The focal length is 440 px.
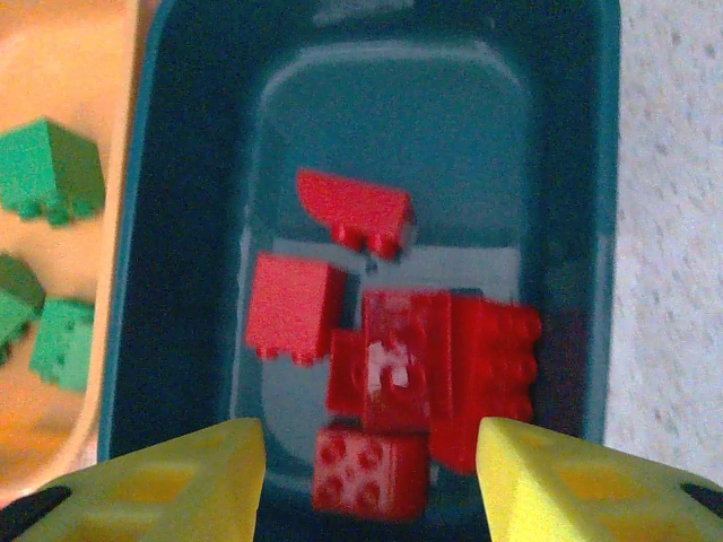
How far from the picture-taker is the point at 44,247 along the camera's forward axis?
0.242m

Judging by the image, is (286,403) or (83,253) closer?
(286,403)

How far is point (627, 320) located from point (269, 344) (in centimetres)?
15.1

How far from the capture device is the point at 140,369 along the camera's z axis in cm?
16.7

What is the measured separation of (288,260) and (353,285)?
0.128ft

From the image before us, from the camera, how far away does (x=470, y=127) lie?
0.200 metres

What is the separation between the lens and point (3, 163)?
0.211 meters

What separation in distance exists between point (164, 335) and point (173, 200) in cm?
5.5

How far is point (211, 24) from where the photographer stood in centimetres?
18.0

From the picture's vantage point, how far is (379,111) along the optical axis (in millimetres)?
209

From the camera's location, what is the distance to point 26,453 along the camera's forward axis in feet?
0.641

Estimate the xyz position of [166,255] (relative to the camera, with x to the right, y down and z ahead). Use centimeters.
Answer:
(-7.9, -0.8, 17.7)

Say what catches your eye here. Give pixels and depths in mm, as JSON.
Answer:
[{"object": "dark teal tray", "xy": [182, 171], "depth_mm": 182}]

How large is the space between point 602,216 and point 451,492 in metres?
0.130

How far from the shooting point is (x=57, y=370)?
21.2 cm

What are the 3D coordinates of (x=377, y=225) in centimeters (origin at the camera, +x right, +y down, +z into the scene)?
(0.6, -2.0, 17.5)

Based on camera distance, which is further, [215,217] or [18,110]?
[18,110]

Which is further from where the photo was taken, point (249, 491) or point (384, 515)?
point (384, 515)
